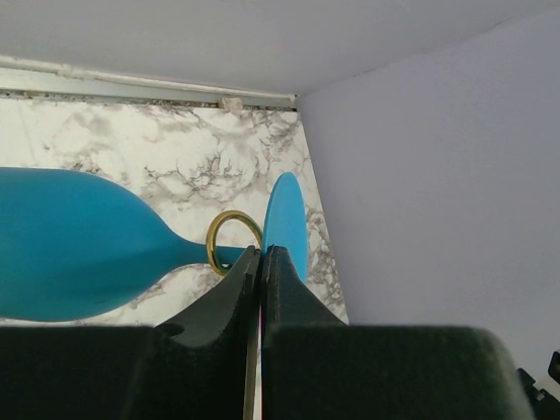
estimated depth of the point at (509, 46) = 27 inches.
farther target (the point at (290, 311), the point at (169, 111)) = The point at (169, 111).
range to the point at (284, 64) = 25 inches.
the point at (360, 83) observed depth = 33 inches.
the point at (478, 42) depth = 28 inches.
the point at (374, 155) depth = 33 inches.
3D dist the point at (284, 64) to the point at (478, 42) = 15 inches.
